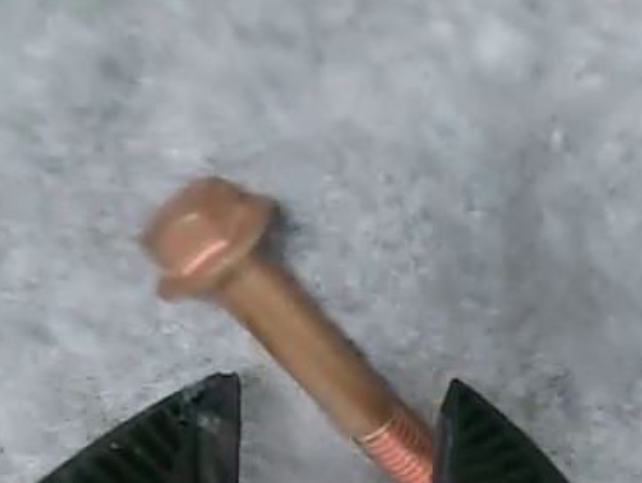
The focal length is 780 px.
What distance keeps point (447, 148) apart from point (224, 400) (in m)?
0.052

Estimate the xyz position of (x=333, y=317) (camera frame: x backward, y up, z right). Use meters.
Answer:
(-0.136, -0.013, 0.002)

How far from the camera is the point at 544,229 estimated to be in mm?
129

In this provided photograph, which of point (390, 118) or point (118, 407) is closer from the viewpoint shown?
point (390, 118)

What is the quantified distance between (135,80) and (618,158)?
75 millimetres

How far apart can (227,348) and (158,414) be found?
0.027 meters

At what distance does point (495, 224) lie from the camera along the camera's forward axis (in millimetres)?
129

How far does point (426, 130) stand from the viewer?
12.1 centimetres

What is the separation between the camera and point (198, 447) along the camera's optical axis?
0.381 feet

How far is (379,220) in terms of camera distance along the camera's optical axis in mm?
128

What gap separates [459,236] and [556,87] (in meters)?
0.028

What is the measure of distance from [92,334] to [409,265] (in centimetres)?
5.7

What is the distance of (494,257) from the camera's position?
13.1 cm

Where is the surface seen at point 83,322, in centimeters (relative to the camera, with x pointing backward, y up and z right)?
(-13.5, -1.4, -4.1)

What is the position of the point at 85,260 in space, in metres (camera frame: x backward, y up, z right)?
(-0.129, -0.003, -0.040)

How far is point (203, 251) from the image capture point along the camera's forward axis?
4.52 inches

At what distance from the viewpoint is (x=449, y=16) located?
11.3cm

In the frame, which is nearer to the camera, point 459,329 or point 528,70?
point 528,70

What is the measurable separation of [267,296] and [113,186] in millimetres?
30

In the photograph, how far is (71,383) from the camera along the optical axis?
0.462 ft

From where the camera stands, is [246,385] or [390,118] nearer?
[390,118]
